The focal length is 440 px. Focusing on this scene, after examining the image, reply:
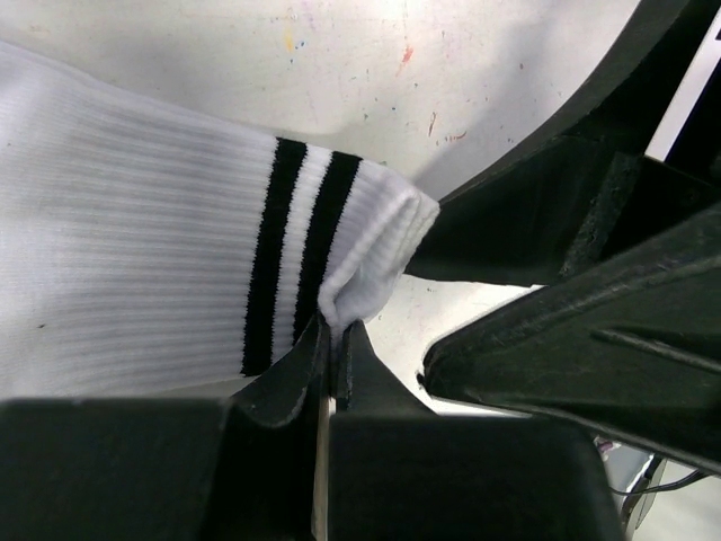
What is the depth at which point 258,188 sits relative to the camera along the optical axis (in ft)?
0.402

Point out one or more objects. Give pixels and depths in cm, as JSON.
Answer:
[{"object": "white sock", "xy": [135, 260], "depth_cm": 10.8}]

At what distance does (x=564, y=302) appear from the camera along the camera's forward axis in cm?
8.6

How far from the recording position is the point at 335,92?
136mm

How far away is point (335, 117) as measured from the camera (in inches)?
5.46

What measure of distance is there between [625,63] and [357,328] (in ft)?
0.357

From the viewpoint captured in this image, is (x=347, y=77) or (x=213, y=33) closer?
(x=213, y=33)

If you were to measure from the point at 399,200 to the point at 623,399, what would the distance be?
77 mm

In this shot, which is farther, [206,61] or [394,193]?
[394,193]

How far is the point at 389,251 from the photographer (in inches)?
5.41

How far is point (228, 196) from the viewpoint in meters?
0.119

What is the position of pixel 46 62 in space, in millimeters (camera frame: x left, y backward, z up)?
(64, -89, 43)

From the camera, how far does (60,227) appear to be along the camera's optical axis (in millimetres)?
96

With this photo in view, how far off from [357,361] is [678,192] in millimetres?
108

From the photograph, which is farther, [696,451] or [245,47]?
[245,47]

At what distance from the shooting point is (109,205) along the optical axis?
102 mm

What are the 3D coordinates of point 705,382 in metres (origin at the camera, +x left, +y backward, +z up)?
(-0.077, -0.097, -0.024)

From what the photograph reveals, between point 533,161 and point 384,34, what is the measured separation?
0.063 meters
